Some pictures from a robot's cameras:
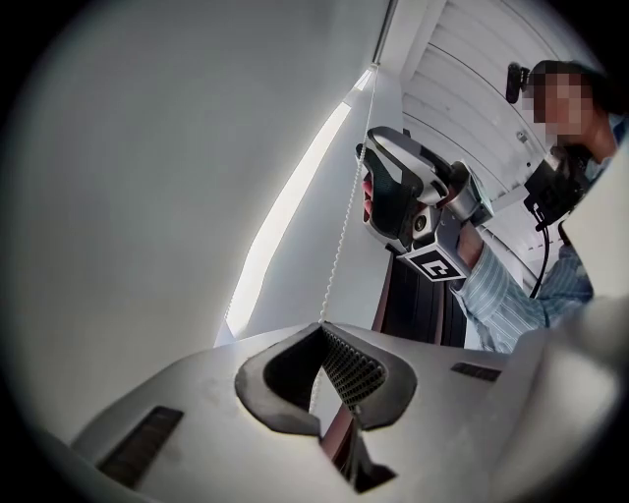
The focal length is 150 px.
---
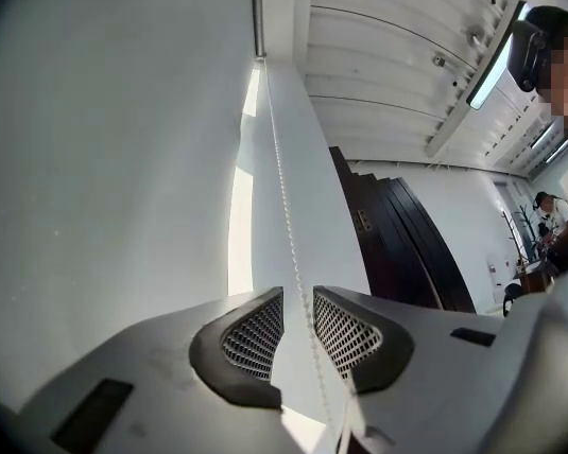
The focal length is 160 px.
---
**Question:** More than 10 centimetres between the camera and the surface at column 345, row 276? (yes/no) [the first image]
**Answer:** yes

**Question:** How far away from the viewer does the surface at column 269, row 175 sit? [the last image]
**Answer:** The surface at column 269, row 175 has a depth from the camera of 30.2 centimetres.

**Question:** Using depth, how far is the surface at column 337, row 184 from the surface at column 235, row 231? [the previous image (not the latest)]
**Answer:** The actual distance between the surface at column 337, row 184 and the surface at column 235, row 231 is close to 20.1 centimetres.

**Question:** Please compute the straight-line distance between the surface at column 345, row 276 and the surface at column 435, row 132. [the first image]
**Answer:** Straight-line distance, the surface at column 345, row 276 to the surface at column 435, row 132: 198.3 centimetres.

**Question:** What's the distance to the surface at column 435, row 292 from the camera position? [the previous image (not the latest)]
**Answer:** The estimated depth of the surface at column 435, row 292 from the camera is 40.0 centimetres.

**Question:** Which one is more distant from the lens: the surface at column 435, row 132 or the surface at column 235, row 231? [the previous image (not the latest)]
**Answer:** Between the surface at column 435, row 132 and the surface at column 235, row 231, the greater distance from the camera belongs to the surface at column 435, row 132.

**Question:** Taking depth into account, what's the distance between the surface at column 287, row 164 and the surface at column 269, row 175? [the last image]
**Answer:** Between the surface at column 287, row 164 and the surface at column 269, row 175, the distance is 4.6 centimetres.

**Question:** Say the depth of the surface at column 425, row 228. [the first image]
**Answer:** The estimated depth of the surface at column 425, row 228 from the camera is 12.6 centimetres.

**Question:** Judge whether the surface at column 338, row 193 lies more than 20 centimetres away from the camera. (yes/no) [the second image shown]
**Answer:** yes

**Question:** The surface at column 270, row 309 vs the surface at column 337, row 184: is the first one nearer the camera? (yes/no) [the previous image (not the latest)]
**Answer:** yes

